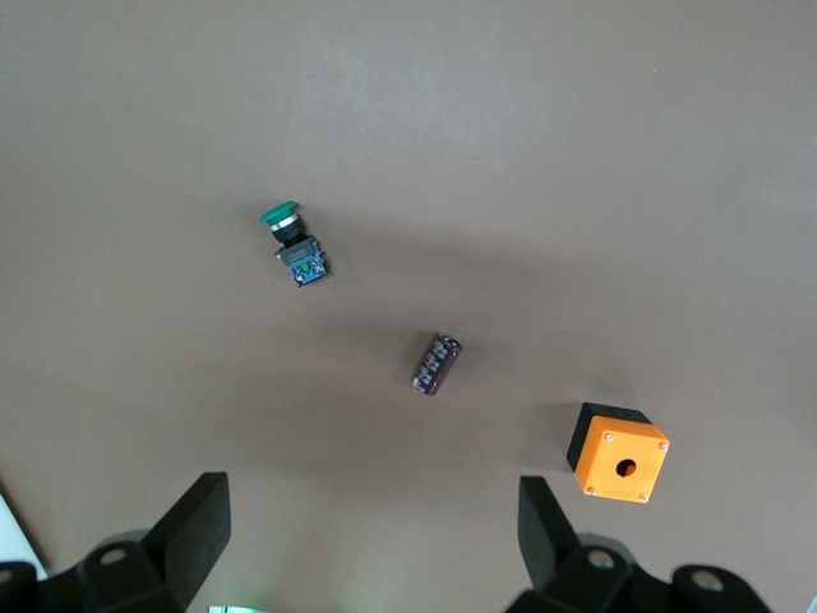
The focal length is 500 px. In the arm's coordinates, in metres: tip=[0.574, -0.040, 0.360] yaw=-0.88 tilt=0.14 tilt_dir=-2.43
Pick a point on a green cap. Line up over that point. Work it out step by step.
Green cap: pixel (282, 211)
Where the gripper would land: (396, 276)
Gap right in the picture ≈ -0.107 m
Gap up in the picture ≈ 0.069 m
Picture right, in the arm's axes = (cos(yaw), sin(yaw)) = (cos(-0.88), sin(-0.88)) = (0.637, -0.771)
Picture up, in the arm's axes = (-sin(yaw), cos(yaw)) = (0.771, 0.637)
Move = gap right × picture right + gap up × picture up = -0.107 × (0.637, -0.771) + 0.069 × (0.771, 0.637) = (-0.015, 0.126) m
Goal = tip + move = (0.574, -0.040) + (-0.015, 0.126) = (0.559, 0.086) m
Length of the move = √((-0.015)² + 0.126²) = 0.127 m
Lined up already (within 0.02 m)? 0.127 ≥ 0.02, so no
